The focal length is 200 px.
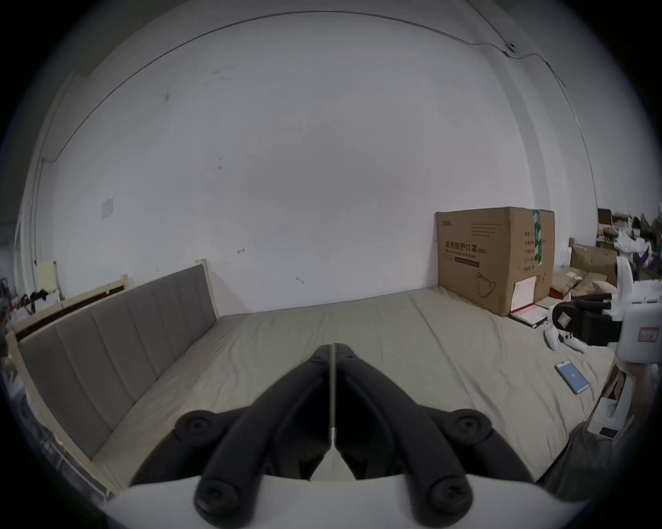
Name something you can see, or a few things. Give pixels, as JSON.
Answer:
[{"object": "thin blue phone", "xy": [572, 375]}]

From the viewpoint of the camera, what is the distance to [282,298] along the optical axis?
1.173m

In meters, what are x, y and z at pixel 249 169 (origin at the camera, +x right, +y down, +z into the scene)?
(-0.493, -0.575, 1.020)

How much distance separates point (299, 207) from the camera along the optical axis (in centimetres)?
109.1

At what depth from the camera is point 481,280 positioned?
2.660 ft

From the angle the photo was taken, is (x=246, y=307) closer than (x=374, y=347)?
No

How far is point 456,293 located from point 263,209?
126.3 centimetres

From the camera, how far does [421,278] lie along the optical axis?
123.4 centimetres

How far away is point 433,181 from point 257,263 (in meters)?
1.247

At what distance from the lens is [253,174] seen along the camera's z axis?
1.029m

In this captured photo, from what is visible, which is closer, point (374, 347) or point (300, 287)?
point (374, 347)

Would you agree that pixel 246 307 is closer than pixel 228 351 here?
No

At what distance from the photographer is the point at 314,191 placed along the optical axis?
1.081 metres

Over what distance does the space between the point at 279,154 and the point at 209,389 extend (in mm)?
1200

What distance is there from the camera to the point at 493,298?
726mm

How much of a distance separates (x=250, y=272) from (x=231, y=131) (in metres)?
0.928

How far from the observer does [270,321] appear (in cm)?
100.7

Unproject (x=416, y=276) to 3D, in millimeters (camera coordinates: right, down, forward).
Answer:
(565, 73, 1227)
